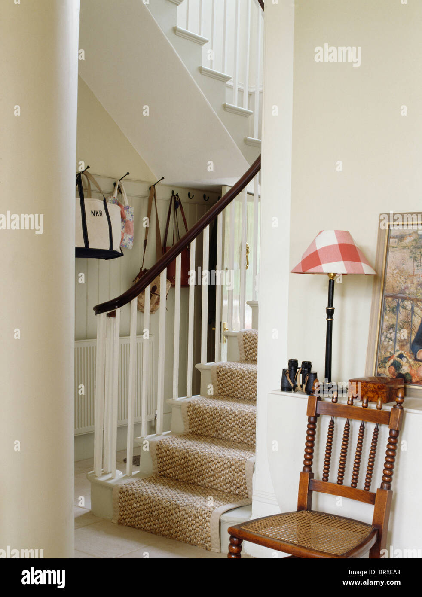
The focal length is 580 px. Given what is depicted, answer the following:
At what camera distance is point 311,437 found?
7.07ft

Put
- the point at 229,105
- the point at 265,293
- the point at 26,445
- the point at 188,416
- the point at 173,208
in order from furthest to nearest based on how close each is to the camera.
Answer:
the point at 173,208
the point at 229,105
the point at 188,416
the point at 265,293
the point at 26,445

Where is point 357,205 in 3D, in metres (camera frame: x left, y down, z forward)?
(-0.59, -0.38, 2.33)

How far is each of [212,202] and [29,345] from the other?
3.65 metres

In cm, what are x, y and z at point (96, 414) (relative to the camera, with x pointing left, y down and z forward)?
(63, 64, 320)

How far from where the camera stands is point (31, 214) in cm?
171

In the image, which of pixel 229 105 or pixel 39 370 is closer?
pixel 39 370

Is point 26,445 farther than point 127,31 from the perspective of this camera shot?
No

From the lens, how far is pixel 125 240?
13.9ft

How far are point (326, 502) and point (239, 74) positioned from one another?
4.24 metres

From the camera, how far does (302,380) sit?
2283 millimetres

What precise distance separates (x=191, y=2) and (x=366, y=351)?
11.5 ft

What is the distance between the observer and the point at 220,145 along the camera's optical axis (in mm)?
4055

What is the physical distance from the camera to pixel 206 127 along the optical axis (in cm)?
397

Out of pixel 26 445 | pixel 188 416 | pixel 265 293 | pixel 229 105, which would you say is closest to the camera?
pixel 26 445

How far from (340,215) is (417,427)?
35.5 inches

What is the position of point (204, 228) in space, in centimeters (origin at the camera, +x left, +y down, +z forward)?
(4, -42, 346)

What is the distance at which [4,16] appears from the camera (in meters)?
1.69

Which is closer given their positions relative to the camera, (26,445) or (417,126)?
(26,445)

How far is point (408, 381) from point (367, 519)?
1.71ft

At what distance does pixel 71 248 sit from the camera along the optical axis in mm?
1832

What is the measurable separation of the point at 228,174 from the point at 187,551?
2637 millimetres

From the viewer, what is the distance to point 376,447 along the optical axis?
2031 millimetres
